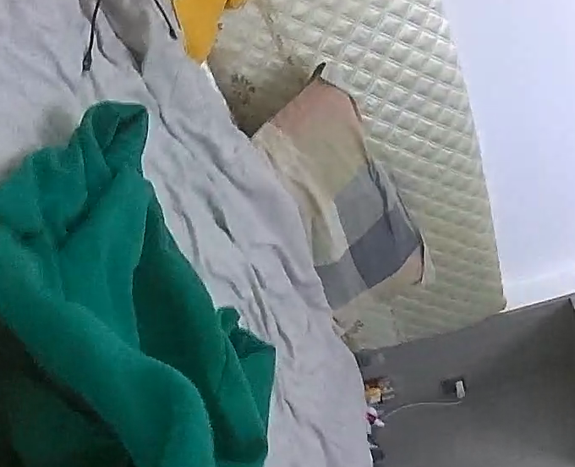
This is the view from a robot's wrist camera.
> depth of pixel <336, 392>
1.46 metres
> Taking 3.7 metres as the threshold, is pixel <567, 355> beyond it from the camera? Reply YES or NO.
NO
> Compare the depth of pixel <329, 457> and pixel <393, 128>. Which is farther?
pixel <393, 128>
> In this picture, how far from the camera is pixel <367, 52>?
1.46 metres
